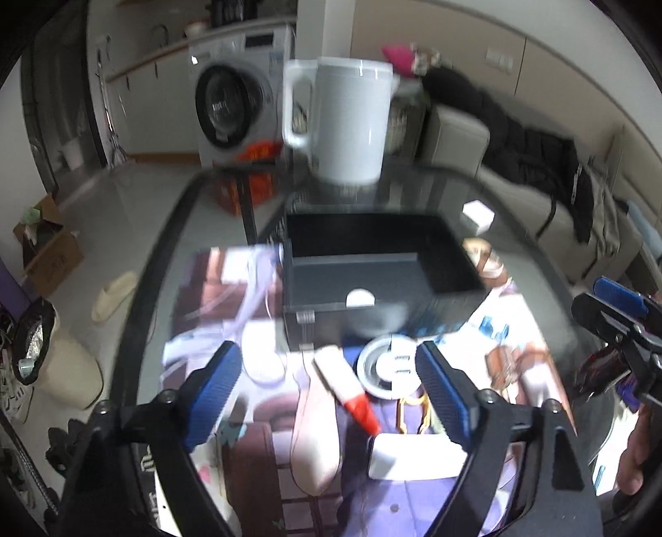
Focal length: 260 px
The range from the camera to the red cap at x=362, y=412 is 17.5 centimeters.
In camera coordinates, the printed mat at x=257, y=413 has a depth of 18.0 centimeters.
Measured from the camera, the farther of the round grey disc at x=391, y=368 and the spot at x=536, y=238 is the spot at x=536, y=238.
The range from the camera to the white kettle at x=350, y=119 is 35.7 centimeters.
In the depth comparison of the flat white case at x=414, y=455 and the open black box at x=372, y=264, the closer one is the flat white case.
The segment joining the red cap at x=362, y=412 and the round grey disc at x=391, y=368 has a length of 4.3 centimeters.
